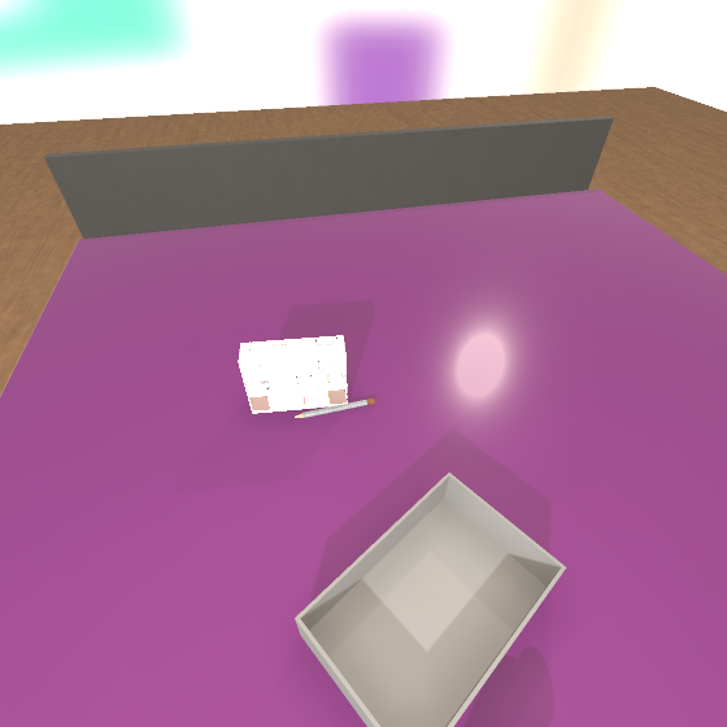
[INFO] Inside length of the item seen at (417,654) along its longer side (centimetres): 18cm
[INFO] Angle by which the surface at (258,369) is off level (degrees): 90°
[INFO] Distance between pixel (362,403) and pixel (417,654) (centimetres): 27cm
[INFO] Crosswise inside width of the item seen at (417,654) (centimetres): 12cm
